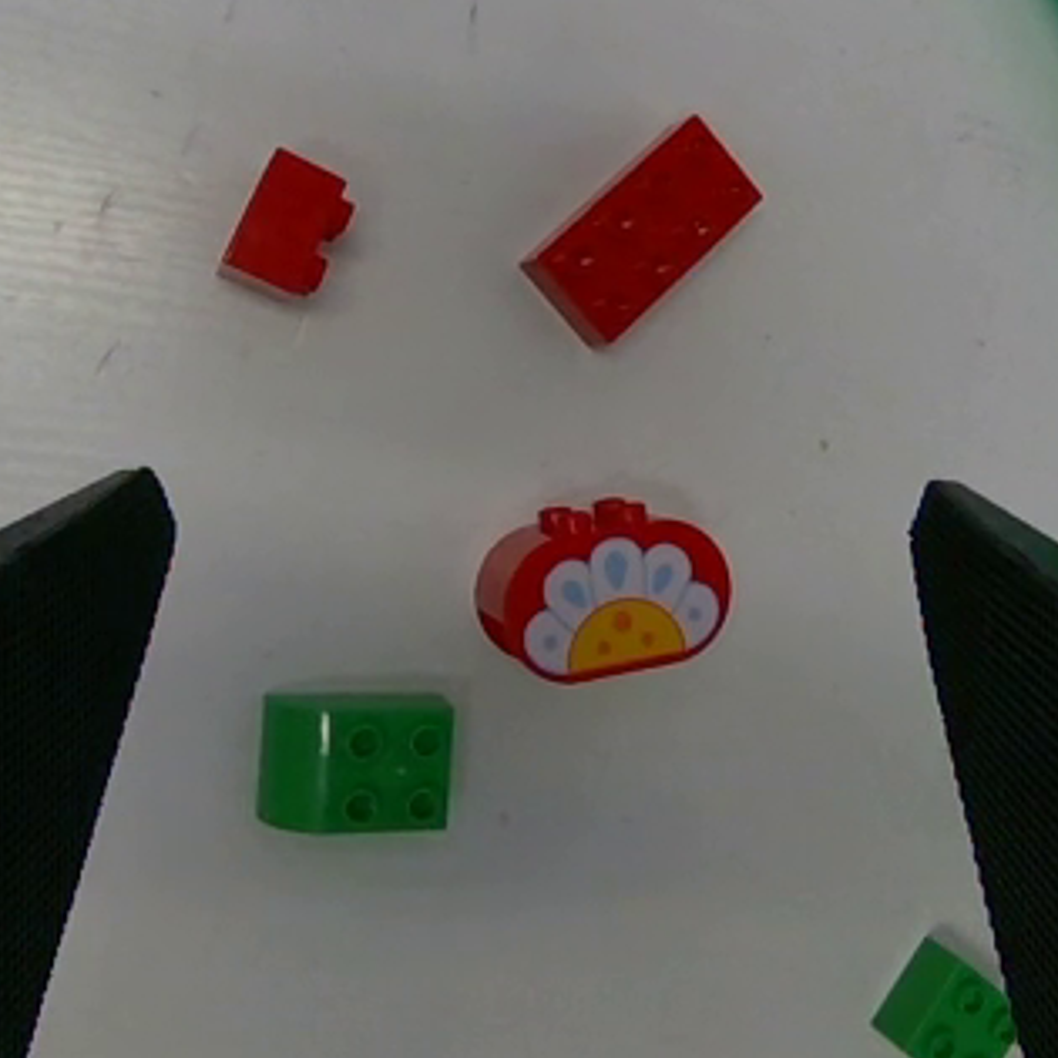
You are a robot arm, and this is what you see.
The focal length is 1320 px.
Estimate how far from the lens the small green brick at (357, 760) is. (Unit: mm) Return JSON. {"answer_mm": 330}
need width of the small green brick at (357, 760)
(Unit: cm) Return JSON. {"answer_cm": 4.8}
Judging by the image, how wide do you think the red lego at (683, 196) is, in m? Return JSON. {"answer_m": 0.031}
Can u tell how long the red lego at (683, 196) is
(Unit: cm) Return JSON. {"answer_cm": 6.5}
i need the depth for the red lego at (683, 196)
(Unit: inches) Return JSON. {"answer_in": 14.3}
